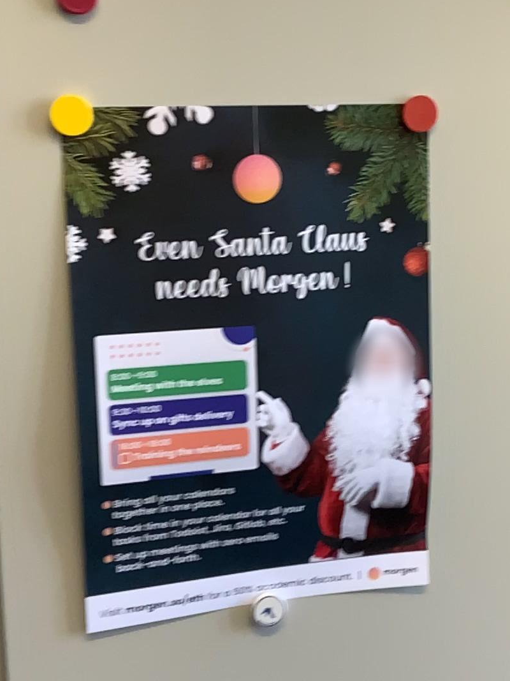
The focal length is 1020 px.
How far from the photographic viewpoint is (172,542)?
0.85 m

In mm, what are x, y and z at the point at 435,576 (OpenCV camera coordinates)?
(163, 212, 925)

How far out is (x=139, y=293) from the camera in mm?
799

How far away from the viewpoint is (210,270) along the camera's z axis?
806 mm

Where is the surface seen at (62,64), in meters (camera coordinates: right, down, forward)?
(-0.14, -0.21, 0.76)

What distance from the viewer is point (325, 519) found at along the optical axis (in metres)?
0.88

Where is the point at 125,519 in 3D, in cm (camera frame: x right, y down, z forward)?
(-10, 14, 83)

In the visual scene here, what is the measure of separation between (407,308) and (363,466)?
138mm

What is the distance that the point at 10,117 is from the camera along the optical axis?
2.48ft

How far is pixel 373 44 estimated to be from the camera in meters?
0.81

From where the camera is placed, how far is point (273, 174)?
0.81 metres

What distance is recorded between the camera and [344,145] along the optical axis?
0.82 m

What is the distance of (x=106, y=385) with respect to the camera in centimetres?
80
